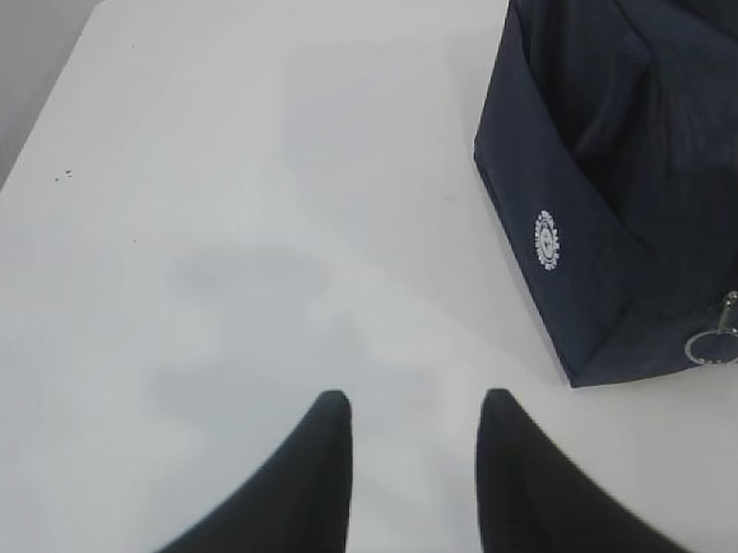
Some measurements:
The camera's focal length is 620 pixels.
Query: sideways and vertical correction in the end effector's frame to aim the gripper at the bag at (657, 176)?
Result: It's 95 millimetres right and 21 millimetres up in the gripper's frame.
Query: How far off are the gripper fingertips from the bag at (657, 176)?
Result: My estimate: 173 millimetres.
